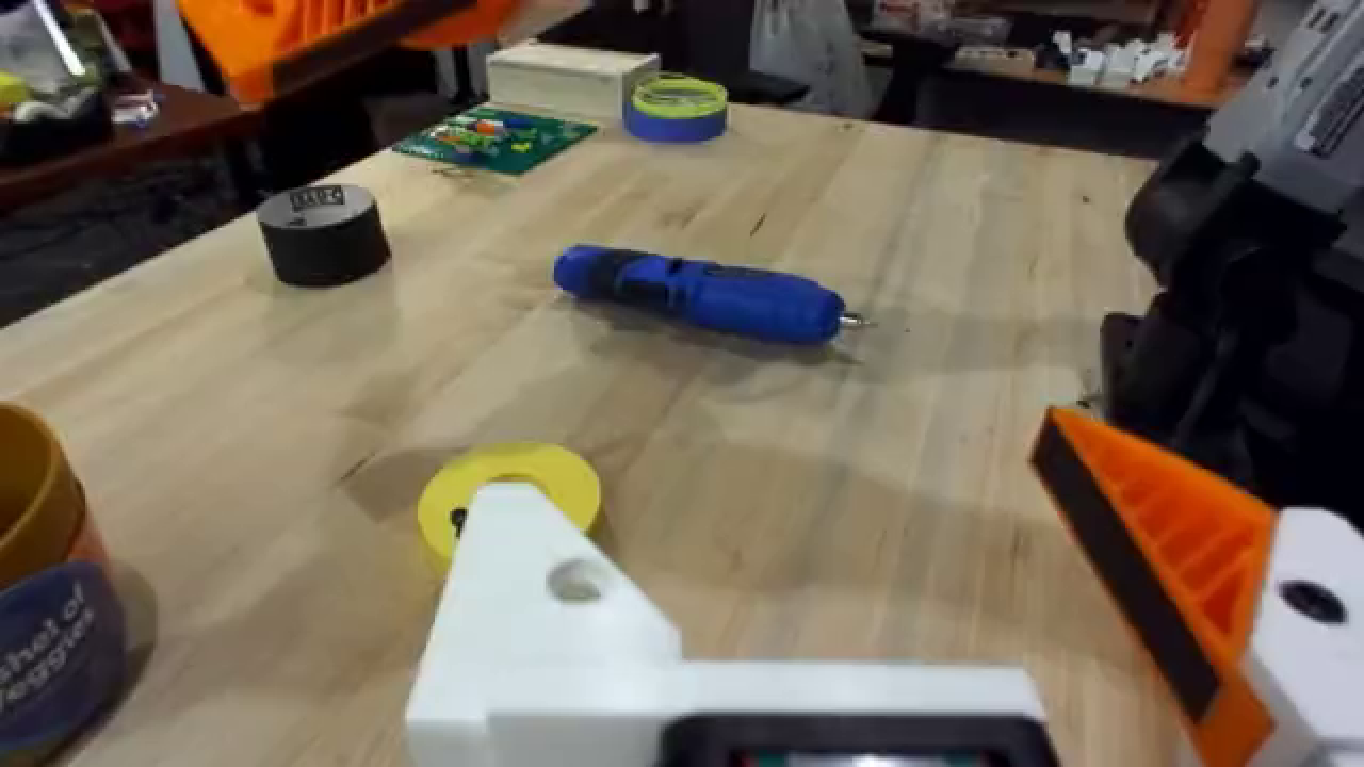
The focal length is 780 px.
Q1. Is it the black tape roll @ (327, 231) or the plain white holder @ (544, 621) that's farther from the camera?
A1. The black tape roll, I'd say.

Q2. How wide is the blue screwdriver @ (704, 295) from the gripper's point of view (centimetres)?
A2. Close to 4.5 centimetres.

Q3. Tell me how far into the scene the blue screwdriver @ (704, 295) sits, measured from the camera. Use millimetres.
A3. It's roughly 522 millimetres from the lens.

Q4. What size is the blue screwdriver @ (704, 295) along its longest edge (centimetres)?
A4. Around 22.5 centimetres, longest side.

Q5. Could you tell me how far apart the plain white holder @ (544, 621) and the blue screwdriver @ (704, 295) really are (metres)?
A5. I'd say 0.414 metres.

